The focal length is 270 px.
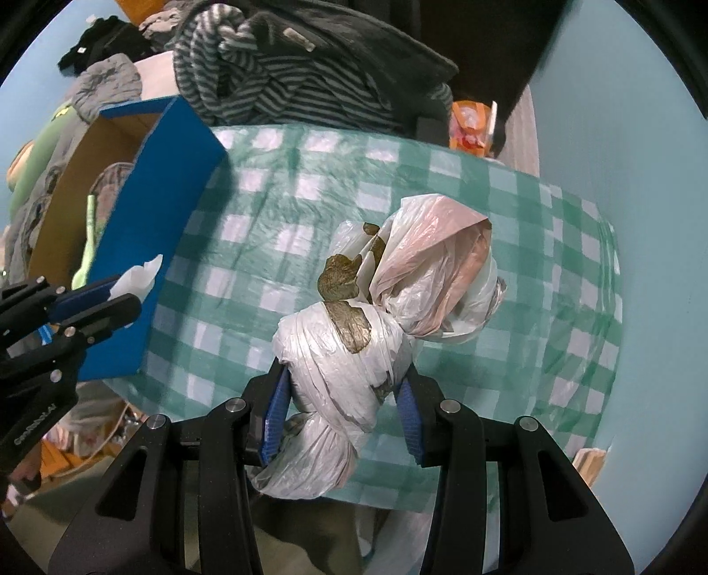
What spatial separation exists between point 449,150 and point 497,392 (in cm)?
26.0

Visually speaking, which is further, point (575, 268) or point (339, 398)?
point (575, 268)

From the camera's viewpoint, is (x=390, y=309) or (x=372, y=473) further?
(x=372, y=473)

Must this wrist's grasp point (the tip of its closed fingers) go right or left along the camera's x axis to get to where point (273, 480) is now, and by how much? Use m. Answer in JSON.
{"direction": "left", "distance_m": 0.027}

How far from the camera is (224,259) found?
0.27 m

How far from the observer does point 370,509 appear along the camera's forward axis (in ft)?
0.70

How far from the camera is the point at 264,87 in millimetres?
414

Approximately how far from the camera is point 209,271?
267 mm

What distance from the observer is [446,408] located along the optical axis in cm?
7.4

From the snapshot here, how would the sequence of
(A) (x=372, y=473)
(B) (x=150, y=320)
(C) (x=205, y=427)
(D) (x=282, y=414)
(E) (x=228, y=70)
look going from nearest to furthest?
(C) (x=205, y=427) < (D) (x=282, y=414) < (A) (x=372, y=473) < (B) (x=150, y=320) < (E) (x=228, y=70)

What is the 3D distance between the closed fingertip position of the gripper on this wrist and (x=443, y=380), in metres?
0.14

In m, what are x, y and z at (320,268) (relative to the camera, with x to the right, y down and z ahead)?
(-0.021, -0.017, 0.255)

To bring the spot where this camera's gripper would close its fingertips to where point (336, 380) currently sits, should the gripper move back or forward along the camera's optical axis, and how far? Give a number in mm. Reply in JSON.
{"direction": "back", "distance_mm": 43}

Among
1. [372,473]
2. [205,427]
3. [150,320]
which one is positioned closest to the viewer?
[205,427]

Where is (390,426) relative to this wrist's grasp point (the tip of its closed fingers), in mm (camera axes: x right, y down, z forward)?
(42, 93, 95)

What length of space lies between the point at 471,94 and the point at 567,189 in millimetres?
616

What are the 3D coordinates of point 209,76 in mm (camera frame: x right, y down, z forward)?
(-248, -388, 348)

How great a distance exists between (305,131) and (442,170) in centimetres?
16.2

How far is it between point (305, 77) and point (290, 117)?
0.09 metres

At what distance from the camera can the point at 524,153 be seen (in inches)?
25.15

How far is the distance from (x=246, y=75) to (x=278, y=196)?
36.3cm

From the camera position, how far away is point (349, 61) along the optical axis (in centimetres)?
33.5

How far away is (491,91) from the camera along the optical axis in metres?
0.69

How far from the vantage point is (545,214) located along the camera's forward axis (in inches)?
9.41

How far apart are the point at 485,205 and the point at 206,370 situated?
1.109ft

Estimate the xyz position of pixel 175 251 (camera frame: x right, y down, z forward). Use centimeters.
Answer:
(-19.6, -4.0, 27.6)

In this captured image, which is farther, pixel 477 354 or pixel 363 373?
pixel 477 354
